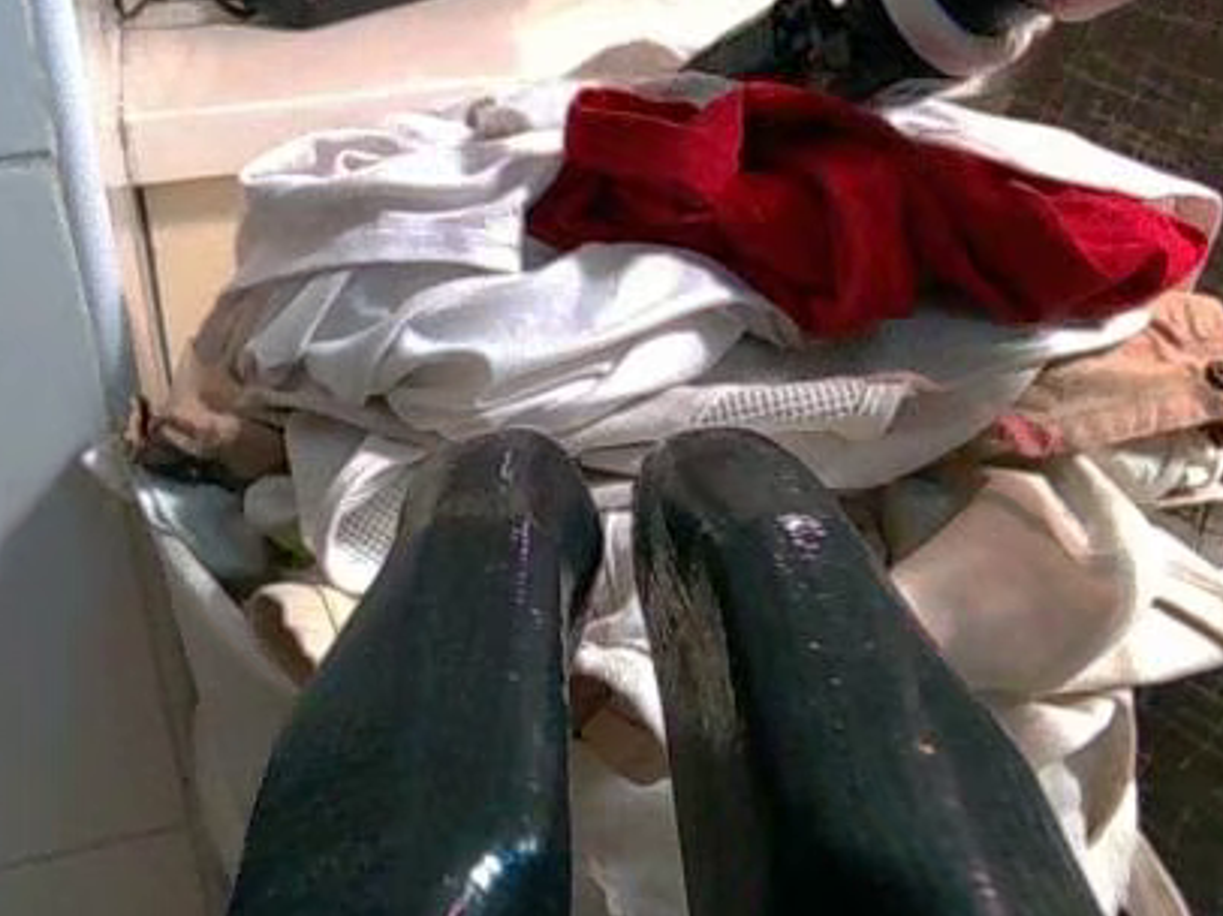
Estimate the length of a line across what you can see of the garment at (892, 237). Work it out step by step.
True size ≈ 17.3 cm
Edge pixels: (567, 130), (1119, 312)
Size in the image = sqrt((1119 - 567)^2 + (312 - 130)^2) = 581 px
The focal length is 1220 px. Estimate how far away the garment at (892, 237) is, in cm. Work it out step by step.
Depth = focal length * true size / size in the image = 1220 * 17.3 / 581 = 36.3 cm
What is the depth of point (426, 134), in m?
0.389
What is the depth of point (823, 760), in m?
0.060
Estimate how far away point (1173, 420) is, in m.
0.374
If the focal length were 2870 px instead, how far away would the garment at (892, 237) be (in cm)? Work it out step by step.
Depth = focal length * true size / size in the image = 2870 * 17.3 / 581 = 85.5 cm
